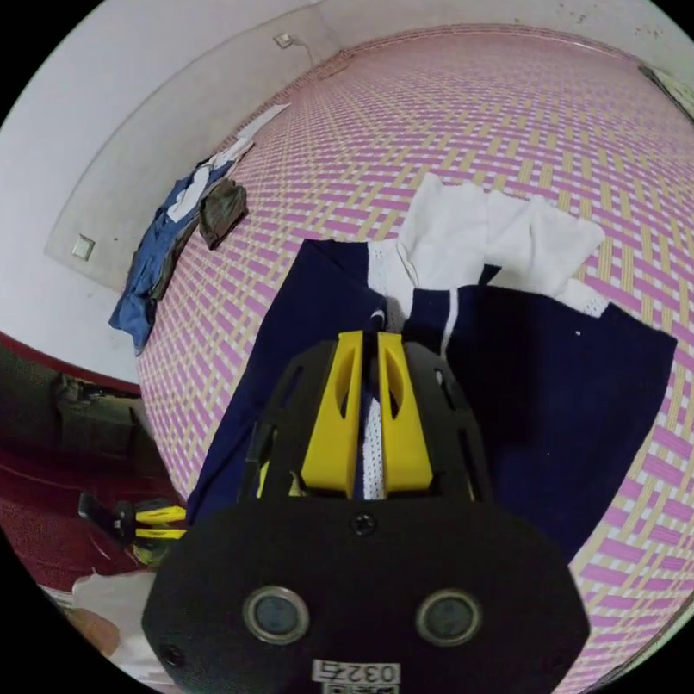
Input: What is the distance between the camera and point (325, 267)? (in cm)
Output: 33.8 cm
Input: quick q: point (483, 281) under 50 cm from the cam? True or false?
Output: true
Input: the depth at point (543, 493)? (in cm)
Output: 14.6 cm
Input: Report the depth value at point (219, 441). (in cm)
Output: 34.3 cm
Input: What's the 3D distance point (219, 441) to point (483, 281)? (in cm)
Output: 42.4 cm
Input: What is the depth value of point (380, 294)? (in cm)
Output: 28.5 cm
